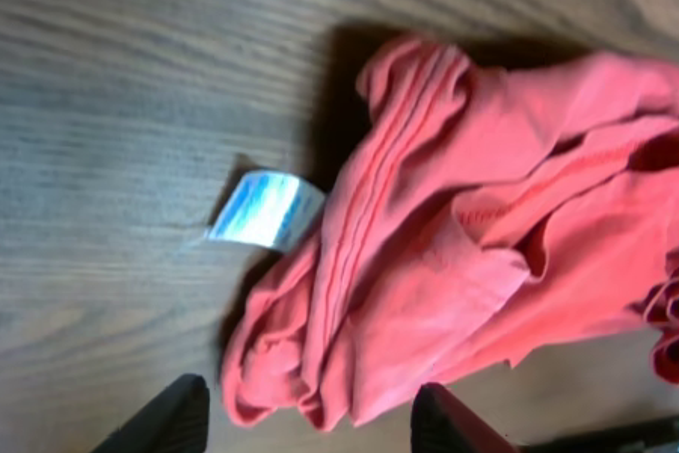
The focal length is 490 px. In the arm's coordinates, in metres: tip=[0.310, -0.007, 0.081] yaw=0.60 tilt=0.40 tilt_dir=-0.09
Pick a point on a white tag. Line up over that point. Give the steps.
White tag: pixel (273, 204)
Where the gripper would land: (226, 155)
Error right in the image ≈ 0.014 m
Error up in the image ≈ -0.023 m
Image right, in the arm's axes = (cos(yaw), sin(yaw)) = (cos(0.60), sin(0.60)) = (0.825, 0.565)
Image up, in the arm's axes = (-sin(yaw), cos(yaw)) = (-0.565, 0.825)
Move = error right × image right + error up × image up = 0.014 × (0.825, 0.565) + (-0.023) × (-0.565, 0.825) = (0.025, -0.011) m
New position = tip + move = (0.310, -0.007) + (0.025, -0.011) = (0.335, -0.018) m
Distance to move = √(0.025² + (-0.011)²) = 0.027 m
Lined up to begin with (within 0.02 m)? 0.027 ≥ 0.02, so no
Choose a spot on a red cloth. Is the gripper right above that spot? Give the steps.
Red cloth: pixel (531, 178)
Where the gripper would land: (226, 155)
Error right in the image ≈ 0.086 m
Error up in the image ≈ 0.002 m
Image right, in the arm's axes = (cos(yaw), sin(yaw)) = (cos(0.60), sin(0.60)) = (0.825, 0.565)
Image up, in the arm's axes = (-sin(yaw), cos(yaw)) = (-0.565, 0.825)
Move = error right × image right + error up × image up = 0.086 × (0.825, 0.565) + 0.002 × (-0.565, 0.825) = (0.070, 0.050) m
New position = tip + move = (0.310, -0.007) + (0.070, 0.050) = (0.380, 0.043) m
Distance to move = √(0.070² + 0.050²) = 0.086 m
Lined up (within 0.02 m)? 0.086 ≥ 0.02, so no
